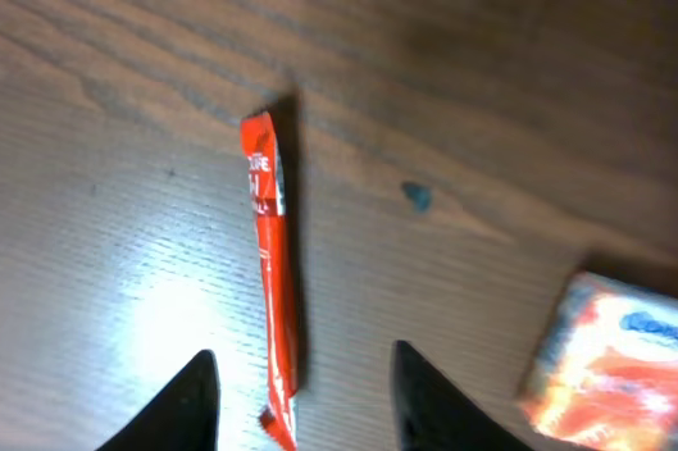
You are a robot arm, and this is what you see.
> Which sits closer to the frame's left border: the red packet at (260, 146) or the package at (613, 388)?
The red packet
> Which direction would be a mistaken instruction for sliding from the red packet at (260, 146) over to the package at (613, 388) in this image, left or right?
Left
